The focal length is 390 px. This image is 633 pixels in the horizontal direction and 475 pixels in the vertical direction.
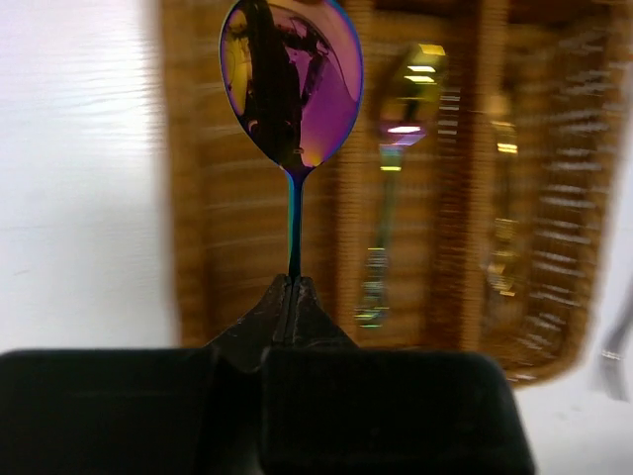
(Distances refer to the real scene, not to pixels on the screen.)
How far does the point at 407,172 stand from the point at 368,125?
46mm

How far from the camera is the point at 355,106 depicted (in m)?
0.126

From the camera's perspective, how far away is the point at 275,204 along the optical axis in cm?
27.0

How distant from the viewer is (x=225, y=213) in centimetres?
26.2

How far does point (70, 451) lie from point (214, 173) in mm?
238

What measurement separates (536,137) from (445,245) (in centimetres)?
11.9

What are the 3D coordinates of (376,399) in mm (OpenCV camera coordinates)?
(5, 13, 31)

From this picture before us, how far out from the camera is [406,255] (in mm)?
301

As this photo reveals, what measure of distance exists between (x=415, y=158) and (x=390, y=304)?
4.46 inches

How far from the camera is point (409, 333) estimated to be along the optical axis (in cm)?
31.5

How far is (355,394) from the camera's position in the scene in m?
0.032

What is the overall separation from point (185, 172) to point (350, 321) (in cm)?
15.3

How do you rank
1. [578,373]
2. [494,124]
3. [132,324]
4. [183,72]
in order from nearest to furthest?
[183,72] → [132,324] → [494,124] → [578,373]

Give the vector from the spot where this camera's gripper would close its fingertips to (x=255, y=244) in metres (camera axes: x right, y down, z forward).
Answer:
(-0.032, -0.014, 0.122)

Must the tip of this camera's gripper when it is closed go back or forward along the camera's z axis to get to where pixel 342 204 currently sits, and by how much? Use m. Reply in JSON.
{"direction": "forward", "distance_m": 0.110}

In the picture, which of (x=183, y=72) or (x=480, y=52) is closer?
(x=183, y=72)

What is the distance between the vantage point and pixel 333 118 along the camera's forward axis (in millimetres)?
127

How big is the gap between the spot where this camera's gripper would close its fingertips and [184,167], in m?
0.103

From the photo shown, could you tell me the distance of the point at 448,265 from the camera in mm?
285

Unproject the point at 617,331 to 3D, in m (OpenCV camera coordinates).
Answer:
(0.305, 0.089, 0.380)

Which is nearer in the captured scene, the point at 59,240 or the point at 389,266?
the point at 59,240

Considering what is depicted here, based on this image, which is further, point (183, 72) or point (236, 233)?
point (236, 233)

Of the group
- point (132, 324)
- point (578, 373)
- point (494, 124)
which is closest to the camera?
point (132, 324)

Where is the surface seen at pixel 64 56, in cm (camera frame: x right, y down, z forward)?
(-14.8, -11.2, 23.2)

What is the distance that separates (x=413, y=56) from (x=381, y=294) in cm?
17.3

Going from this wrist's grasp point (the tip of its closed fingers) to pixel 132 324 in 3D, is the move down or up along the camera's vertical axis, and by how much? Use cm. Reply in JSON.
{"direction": "down", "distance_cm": 4.2}

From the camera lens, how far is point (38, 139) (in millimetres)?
238
